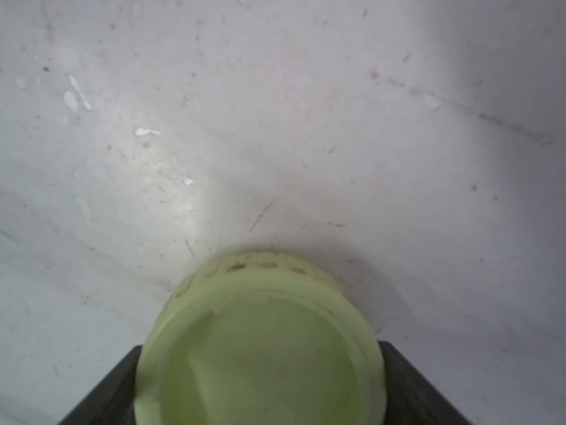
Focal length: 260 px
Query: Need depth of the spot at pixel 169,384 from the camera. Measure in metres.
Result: 0.079
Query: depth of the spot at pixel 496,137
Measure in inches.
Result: 3.3
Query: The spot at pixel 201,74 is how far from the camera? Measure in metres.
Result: 0.079
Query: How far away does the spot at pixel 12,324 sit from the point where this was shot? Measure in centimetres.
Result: 11.4
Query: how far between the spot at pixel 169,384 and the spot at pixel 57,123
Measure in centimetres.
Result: 9.0
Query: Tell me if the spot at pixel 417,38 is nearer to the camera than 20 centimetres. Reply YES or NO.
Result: YES
